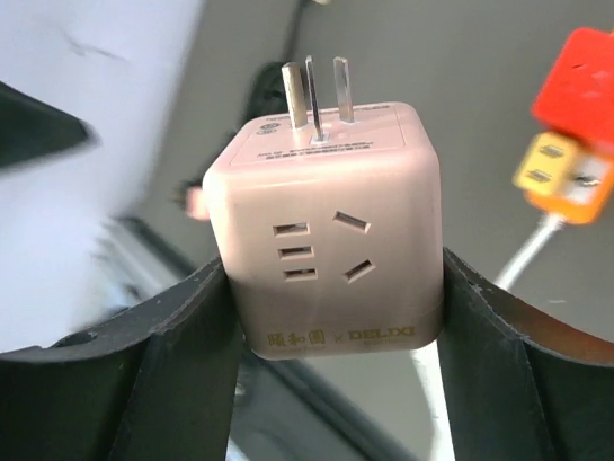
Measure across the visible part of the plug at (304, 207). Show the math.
Real size: about 5.5 cm
Edges: (209, 215), (439, 197)
Size in the image = sqrt((439 - 209)^2 + (215 - 197)^2) = 231 px
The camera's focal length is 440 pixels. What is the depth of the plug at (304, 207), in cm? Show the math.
Depth = focal length * real size / size in the image = 440 * 5.5 / 231 = 10.5 cm
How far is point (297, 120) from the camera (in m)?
0.121
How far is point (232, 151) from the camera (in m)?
0.113
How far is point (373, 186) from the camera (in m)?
0.099
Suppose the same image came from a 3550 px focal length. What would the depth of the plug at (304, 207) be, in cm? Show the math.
Depth = focal length * real size / size in the image = 3550 * 5.5 / 231 = 84.5 cm
